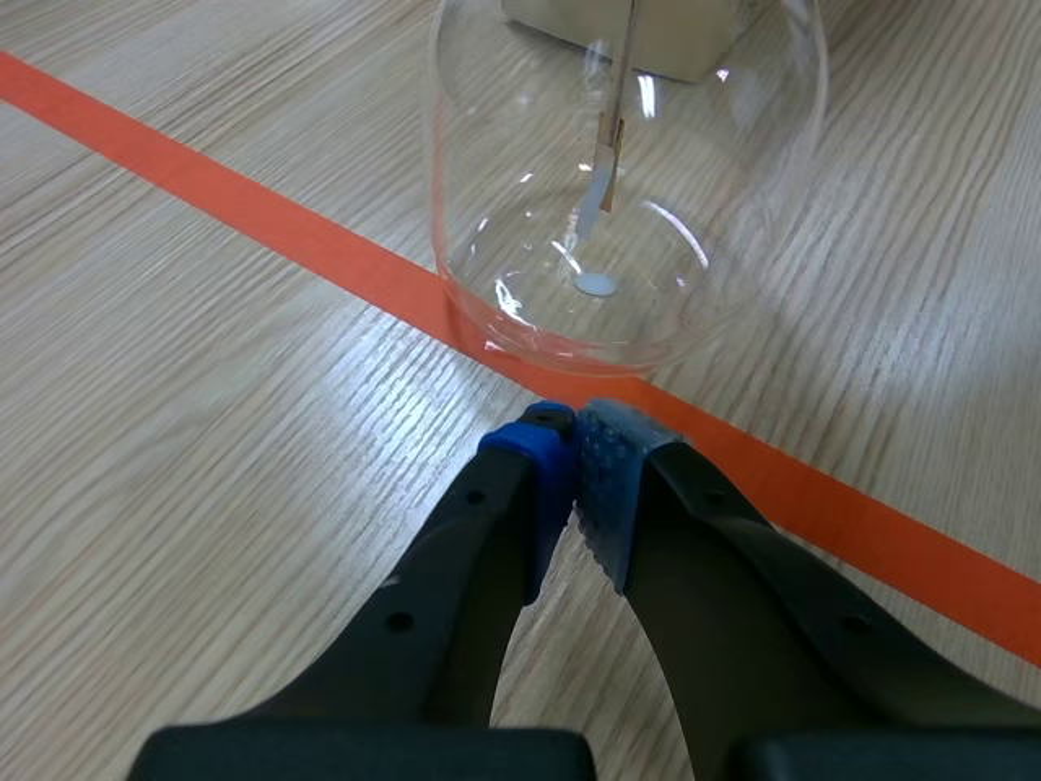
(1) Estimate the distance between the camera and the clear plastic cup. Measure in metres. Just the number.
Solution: 0.212
